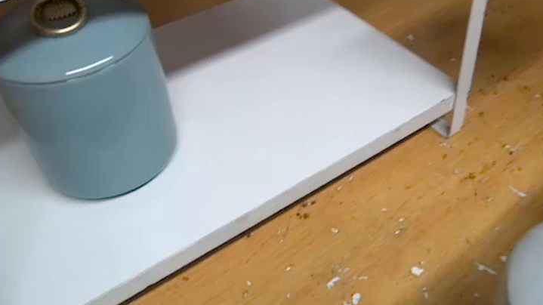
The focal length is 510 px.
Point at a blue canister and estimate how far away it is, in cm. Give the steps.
Location: (72, 61)
Edges: (19, 124), (158, 57)
Apparent size = sqrt((158 - 19)^2 + (124 - 57)^2) = 154 px
True size: about 6.8 cm
Depth = focal length * true size / apparent size = 510 * 6.8 / 154 = 22.5 cm
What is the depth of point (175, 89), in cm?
33.0
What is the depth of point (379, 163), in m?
0.333
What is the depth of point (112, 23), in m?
0.229
